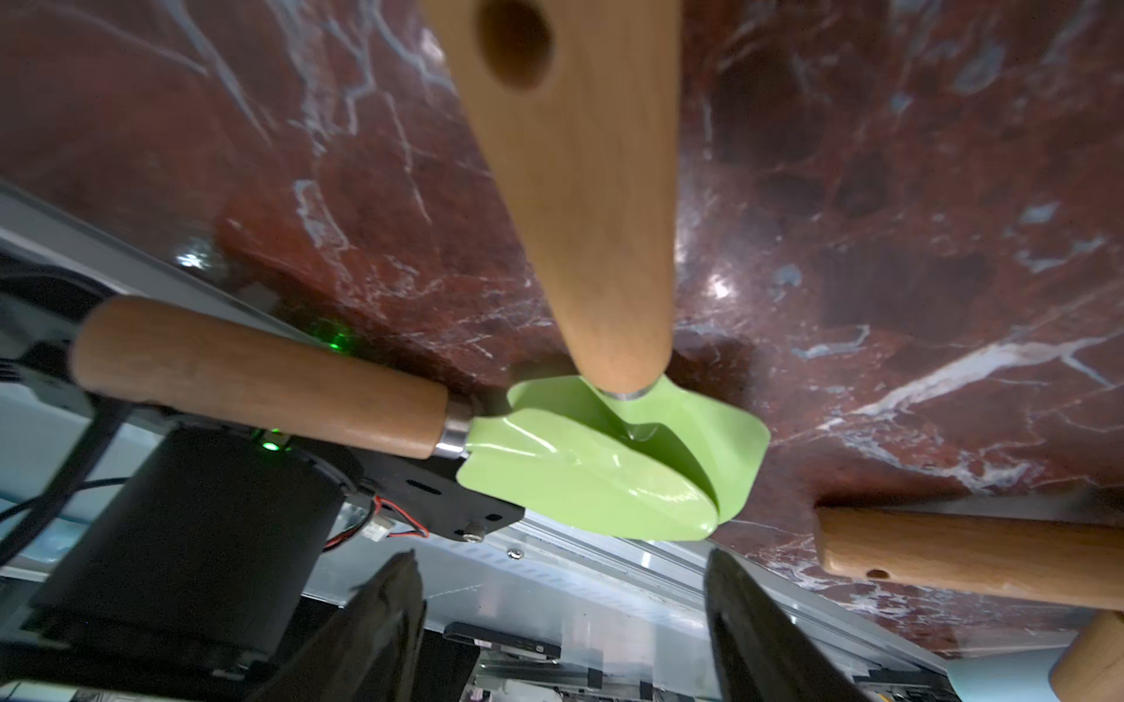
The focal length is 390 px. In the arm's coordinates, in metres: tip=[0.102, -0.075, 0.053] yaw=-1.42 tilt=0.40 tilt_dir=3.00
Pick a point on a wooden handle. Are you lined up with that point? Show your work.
Wooden handle: at (154, 352)
Where the gripper would land: (574, 437)
Gap right in the image ~ -0.094 m
Gap up in the image ~ 0.039 m
Image right, in the arm's axes = (cos(yaw), sin(yaw)) = (cos(-1.42), sin(-1.42)) = (0.150, -0.989)
Image up, in the arm's axes = (-sin(yaw), cos(yaw)) = (0.989, 0.150)
Move = gap right * image right + gap up * image up = -0.094 * (0.150, -0.989) + 0.039 * (0.989, 0.150) = (0.024, 0.099) m
Target = tip + move = (0.102, -0.075) + (0.024, 0.099) = (0.126, 0.024) m
Length of the move = sqrt(0.024**2 + 0.099**2) = 0.102 m
Lined up (within 0.02 m)? 0.102 >= 0.02, so no
